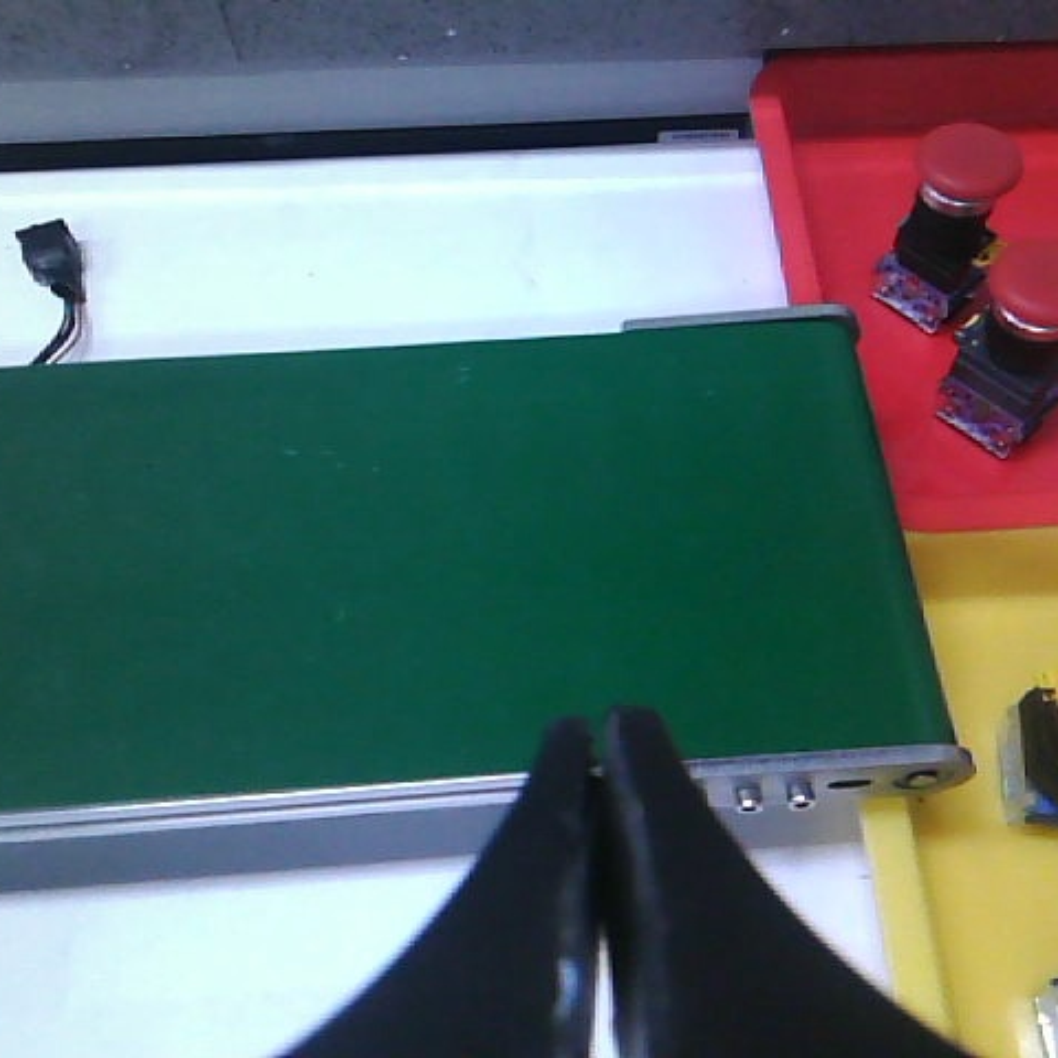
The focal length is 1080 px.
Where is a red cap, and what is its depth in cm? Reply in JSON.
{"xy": [970, 164], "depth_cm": 38.8}
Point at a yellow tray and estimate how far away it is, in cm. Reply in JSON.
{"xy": [995, 909], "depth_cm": 32.5}
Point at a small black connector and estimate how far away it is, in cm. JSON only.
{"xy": [51, 252], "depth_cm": 46.2}
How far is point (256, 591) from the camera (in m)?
0.313
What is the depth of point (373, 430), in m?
0.341
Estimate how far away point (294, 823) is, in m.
0.289
